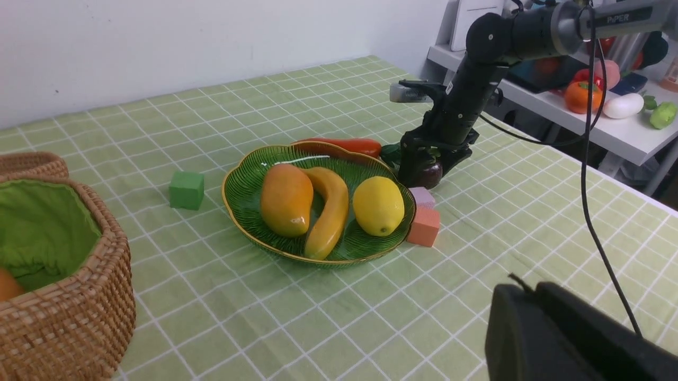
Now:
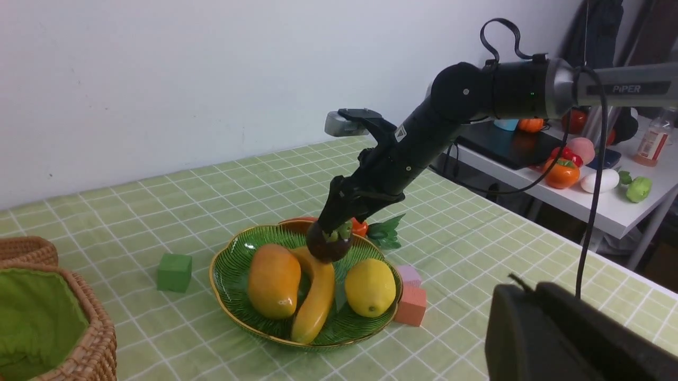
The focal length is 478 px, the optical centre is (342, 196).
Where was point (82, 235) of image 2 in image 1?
[92, 152]
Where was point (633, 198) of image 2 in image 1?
[656, 124]
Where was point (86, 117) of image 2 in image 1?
[88, 29]
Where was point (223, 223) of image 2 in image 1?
[234, 143]
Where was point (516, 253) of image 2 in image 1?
[533, 177]
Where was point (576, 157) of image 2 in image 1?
[600, 81]
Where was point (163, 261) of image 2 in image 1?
[175, 178]
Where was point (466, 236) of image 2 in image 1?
[482, 160]
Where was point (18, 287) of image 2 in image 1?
[30, 198]
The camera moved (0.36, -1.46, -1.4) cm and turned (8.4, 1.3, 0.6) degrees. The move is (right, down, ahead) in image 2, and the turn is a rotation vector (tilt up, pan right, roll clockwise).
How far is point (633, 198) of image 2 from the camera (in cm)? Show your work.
Same point in image 1: (656, 124)
Lens distortion: small
Corrected for the turn = (656, 124) rotated by (-8.4, -1.3, -0.6) degrees = (637, 192)
Disparity in y = 192 - 198 = -6 px, too small to triangulate
Depth by eye ≈ 111.2 cm
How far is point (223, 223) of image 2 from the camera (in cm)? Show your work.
Same point in image 1: (234, 143)
Lens distortion: small
Corrected for the turn = (234, 143) rotated by (-8.4, -1.3, -0.6) degrees = (223, 214)
Disparity in y = 214 - 223 = -9 px, too small to triangulate
Depth by eye ≈ 75.7 cm
